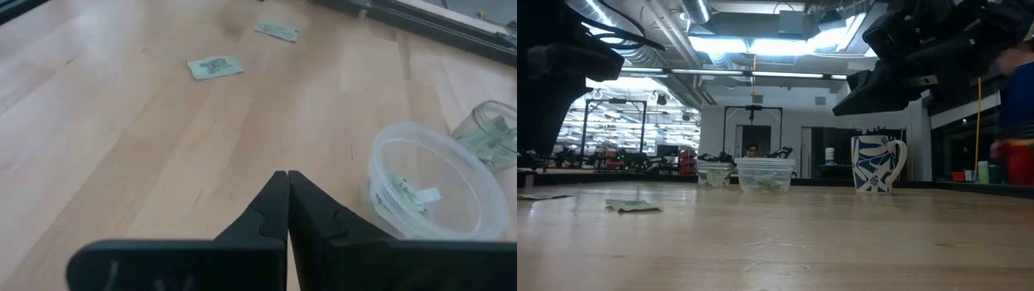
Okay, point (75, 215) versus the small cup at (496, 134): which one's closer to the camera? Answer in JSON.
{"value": "point (75, 215)"}

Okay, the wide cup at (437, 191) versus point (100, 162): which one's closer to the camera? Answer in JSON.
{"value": "point (100, 162)"}

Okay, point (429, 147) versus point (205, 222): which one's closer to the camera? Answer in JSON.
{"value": "point (205, 222)"}

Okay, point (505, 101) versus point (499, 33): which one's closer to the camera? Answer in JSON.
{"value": "point (505, 101)"}

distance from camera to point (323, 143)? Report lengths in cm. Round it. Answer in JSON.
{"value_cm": 28}

